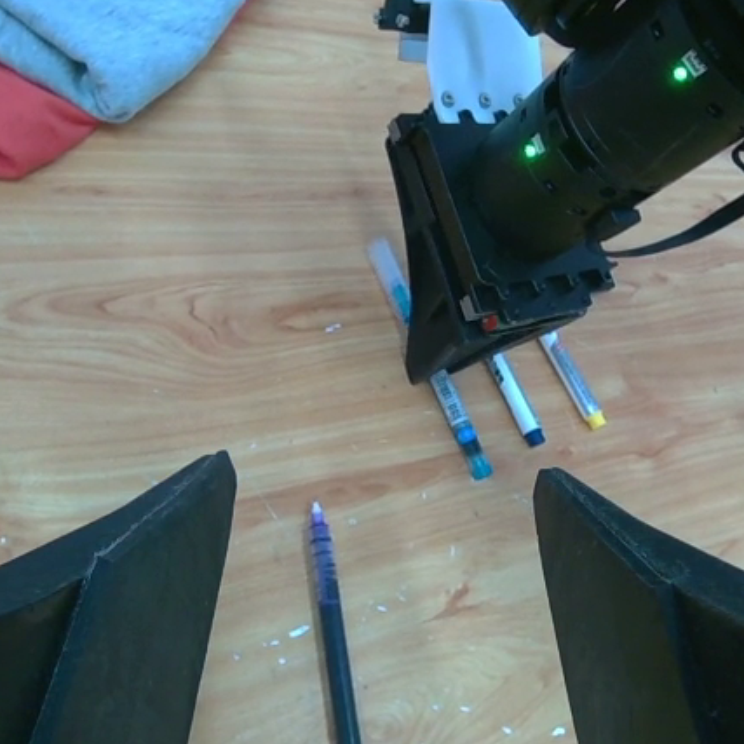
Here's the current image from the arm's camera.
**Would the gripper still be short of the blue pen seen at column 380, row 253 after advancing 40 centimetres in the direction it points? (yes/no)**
No.

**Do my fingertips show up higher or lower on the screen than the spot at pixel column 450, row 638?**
Higher.

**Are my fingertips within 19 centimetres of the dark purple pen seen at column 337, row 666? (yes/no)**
Yes.

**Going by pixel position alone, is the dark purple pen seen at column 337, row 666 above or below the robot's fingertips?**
Below.

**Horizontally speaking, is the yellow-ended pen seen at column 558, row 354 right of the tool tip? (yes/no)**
Yes.

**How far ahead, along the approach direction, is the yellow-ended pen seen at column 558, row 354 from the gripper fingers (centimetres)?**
19.1

